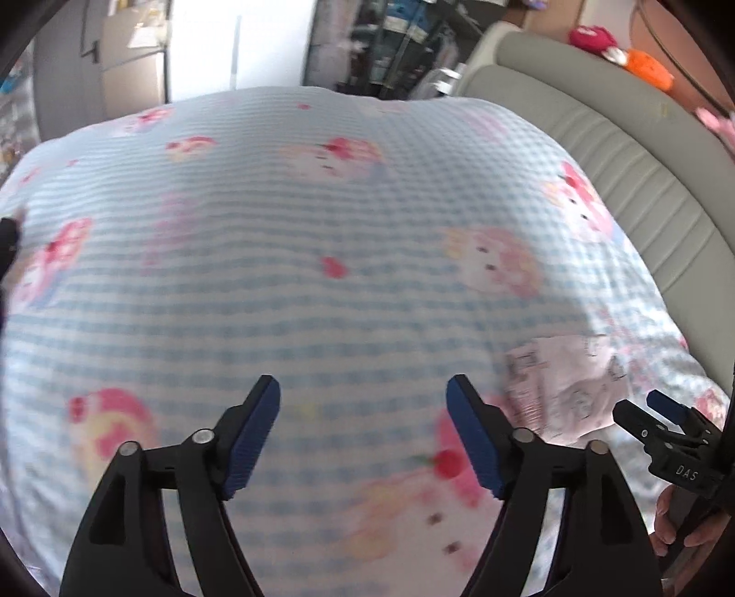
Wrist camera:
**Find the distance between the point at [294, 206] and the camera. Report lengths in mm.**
388 millimetres

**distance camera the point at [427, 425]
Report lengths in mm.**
240 millimetres

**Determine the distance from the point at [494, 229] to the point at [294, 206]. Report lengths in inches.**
12.2 inches

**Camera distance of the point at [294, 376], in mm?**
247 millimetres

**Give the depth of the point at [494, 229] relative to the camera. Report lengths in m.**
0.399 metres

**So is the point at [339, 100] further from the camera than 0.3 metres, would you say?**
yep

